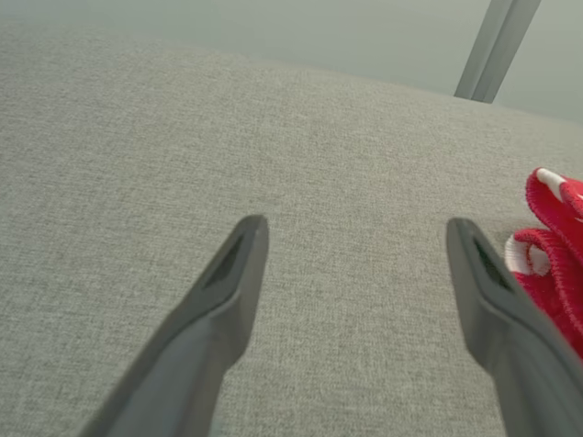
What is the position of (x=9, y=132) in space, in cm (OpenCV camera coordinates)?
(-15.1, -4.7, 25.1)

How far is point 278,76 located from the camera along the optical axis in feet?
1.191

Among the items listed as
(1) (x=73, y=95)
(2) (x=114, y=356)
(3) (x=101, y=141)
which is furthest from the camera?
(1) (x=73, y=95)

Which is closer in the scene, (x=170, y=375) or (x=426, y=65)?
(x=170, y=375)

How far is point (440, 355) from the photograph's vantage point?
0.181 metres

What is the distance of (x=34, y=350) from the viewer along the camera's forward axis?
0.165m

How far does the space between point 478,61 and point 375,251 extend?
0.579m

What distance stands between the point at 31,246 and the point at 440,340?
0.177 meters

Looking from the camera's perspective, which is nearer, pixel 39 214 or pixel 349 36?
pixel 39 214

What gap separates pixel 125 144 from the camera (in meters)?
0.255

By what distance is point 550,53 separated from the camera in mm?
651

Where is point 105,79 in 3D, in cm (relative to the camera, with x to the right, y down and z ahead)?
(-12.4, -9.4, 30.9)

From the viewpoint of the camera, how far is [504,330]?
0.073 meters

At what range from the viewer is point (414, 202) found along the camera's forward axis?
0.822 feet

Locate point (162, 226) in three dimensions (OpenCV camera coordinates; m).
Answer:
(-0.059, 0.003, 0.213)

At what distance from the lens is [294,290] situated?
195 mm

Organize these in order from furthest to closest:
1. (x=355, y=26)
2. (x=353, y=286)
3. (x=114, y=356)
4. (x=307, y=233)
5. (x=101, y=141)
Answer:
1. (x=355, y=26)
2. (x=101, y=141)
3. (x=307, y=233)
4. (x=353, y=286)
5. (x=114, y=356)

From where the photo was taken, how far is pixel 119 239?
0.205 metres

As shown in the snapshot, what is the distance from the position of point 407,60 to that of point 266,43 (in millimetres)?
218

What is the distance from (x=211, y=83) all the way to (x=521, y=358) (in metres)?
0.302

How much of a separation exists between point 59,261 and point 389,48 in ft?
1.963

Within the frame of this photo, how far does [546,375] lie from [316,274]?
0.142 metres

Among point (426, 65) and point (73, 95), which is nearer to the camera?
point (73, 95)
